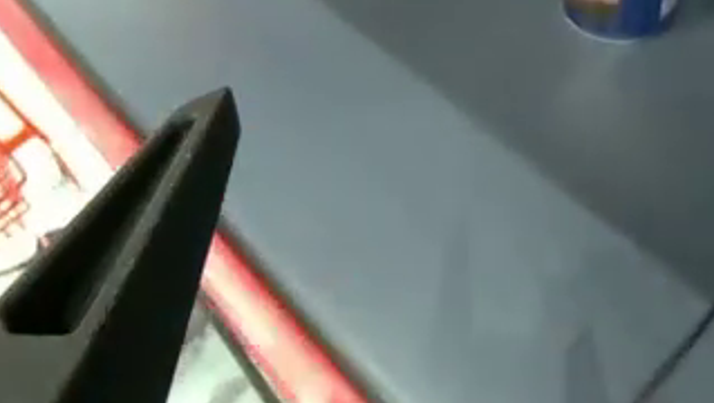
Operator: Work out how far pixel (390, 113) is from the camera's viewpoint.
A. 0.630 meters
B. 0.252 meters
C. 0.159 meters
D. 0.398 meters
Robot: D.
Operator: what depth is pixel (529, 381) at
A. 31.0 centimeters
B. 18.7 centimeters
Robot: A.
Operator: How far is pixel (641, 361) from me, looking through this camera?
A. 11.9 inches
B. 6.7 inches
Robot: A.
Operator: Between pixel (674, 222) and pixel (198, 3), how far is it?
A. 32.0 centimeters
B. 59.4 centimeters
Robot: A.
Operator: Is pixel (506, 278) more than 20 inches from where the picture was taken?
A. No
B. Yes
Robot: A.
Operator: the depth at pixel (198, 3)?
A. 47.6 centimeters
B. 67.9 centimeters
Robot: A.
